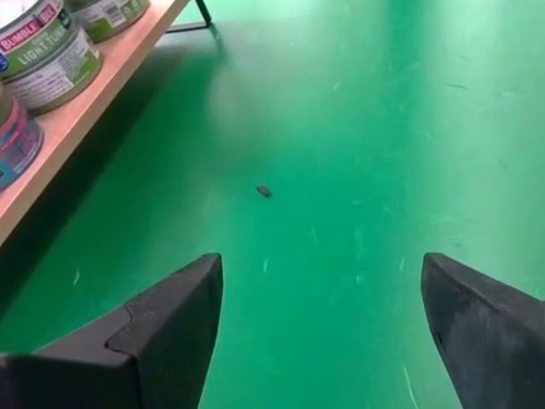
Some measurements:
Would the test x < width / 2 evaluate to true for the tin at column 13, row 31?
Yes.
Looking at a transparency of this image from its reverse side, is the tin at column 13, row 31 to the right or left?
Right.
